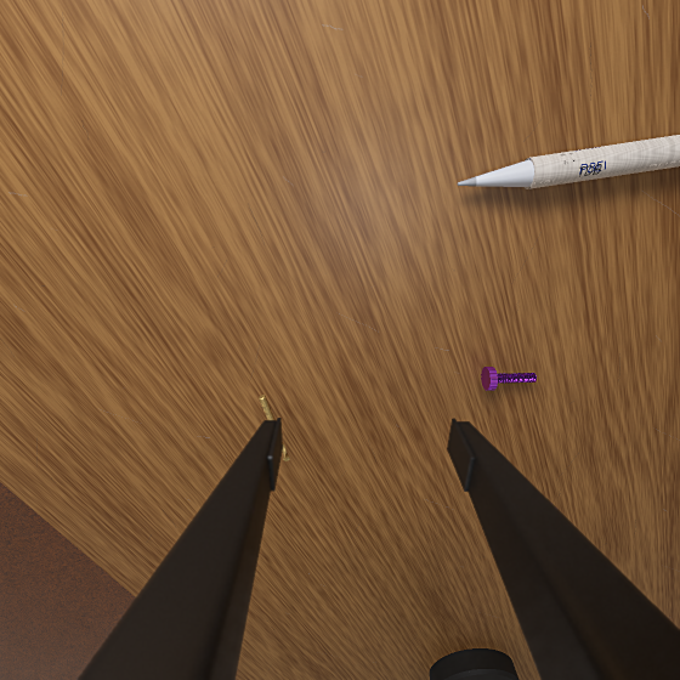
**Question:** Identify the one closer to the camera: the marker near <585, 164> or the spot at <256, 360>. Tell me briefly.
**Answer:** Looks like the marker near <585, 164>.

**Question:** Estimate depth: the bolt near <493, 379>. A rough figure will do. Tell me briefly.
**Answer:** 221 mm, roughly.

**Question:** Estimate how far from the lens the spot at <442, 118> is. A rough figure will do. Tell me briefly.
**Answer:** Estimated at 172 mm.

